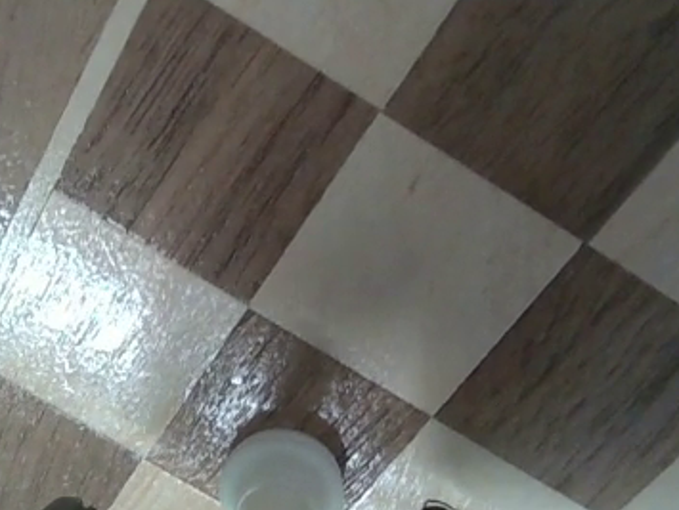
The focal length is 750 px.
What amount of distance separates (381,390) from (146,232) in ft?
0.12

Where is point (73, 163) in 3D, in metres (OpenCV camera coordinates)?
(-0.034, -0.012, 0.092)

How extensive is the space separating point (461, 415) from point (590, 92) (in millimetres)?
45

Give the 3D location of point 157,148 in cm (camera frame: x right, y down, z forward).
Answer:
(-2.3, -1.3, 9.1)

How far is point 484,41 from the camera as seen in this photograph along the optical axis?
86 mm

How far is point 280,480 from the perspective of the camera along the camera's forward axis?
103 mm

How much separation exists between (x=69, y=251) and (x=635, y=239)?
7.1cm

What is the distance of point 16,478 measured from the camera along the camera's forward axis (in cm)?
11.1

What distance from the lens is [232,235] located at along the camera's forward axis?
0.10 meters

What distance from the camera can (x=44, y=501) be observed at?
0.368 feet

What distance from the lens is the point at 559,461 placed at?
10.6cm

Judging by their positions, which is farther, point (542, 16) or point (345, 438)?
point (345, 438)

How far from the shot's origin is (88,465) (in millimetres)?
109

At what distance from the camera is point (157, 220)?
3.74 inches

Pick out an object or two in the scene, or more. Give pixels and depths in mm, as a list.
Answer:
- board (400, 262): 96 mm

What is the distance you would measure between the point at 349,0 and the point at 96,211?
41 mm
